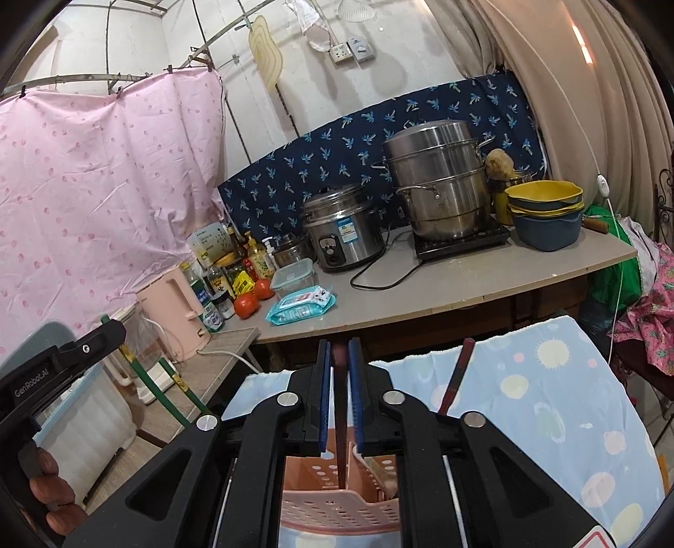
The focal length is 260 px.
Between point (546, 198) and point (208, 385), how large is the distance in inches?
39.58

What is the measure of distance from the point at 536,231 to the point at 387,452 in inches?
26.26

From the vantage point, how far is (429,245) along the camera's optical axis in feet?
2.29

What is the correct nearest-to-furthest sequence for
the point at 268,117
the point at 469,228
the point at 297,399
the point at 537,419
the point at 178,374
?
the point at 297,399, the point at 537,419, the point at 178,374, the point at 469,228, the point at 268,117

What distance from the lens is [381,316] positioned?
0.56m

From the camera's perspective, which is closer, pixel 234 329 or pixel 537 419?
pixel 537 419

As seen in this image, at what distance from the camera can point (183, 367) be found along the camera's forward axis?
59.5 cm

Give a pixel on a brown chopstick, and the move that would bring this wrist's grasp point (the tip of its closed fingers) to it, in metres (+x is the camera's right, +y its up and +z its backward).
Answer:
(341, 422), offset (0.000, -0.030, 0.016)

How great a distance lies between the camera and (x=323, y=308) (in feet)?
2.17

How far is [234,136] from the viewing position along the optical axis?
3.616ft

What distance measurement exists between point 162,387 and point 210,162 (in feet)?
3.30

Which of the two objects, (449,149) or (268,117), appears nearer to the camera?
(449,149)

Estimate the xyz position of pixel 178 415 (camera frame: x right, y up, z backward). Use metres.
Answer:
(-0.140, -0.116, -0.175)

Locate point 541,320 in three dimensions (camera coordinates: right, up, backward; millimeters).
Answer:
(577, -104, -572)

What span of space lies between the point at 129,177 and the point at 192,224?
0.38m

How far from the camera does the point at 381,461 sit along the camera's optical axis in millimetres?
208

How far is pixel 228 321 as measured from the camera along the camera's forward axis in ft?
2.79

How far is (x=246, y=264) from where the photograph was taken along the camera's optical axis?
1.03 metres
